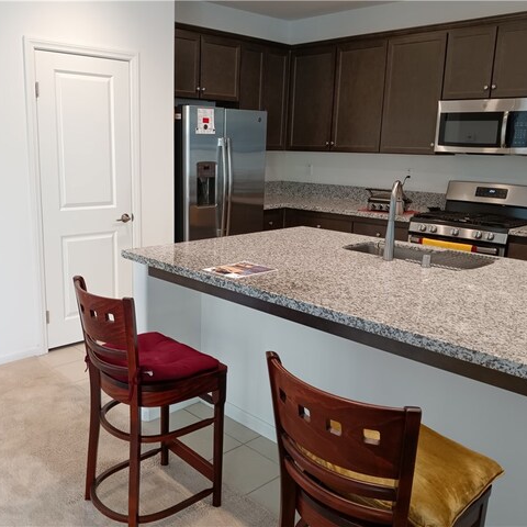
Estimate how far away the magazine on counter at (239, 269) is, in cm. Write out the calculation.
Opposite edges: (204, 268), (275, 270)
Physical span ≈ 27.9 cm
Span in the image = √((275 − 204)² + (270 − 268)²) = 71 px
Focal length ≈ 540 px
Distance from the camera = focal length × physical span / span in the image = 540 × 27.9 / 71 = 212.2 cm
